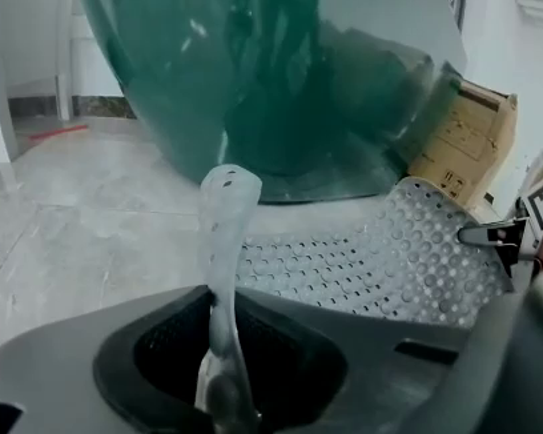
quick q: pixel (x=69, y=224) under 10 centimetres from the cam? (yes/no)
No.
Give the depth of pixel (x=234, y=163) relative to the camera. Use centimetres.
34.6 centimetres.
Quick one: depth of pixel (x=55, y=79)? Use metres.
0.359 metres.
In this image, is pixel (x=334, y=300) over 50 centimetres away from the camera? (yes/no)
No.
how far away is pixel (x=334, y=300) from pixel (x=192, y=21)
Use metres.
0.428 metres.
